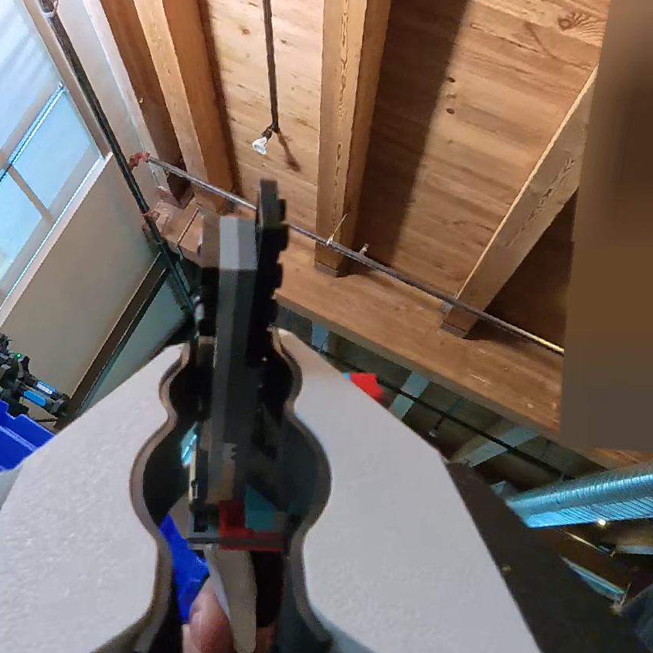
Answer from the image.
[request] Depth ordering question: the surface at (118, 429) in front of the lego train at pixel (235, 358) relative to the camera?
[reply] Yes
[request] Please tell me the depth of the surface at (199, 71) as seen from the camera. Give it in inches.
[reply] Roughly 170.5 in
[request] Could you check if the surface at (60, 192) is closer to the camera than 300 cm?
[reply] No
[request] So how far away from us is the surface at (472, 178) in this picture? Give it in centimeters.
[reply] Roughly 422.5 cm
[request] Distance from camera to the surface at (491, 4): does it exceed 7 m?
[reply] No
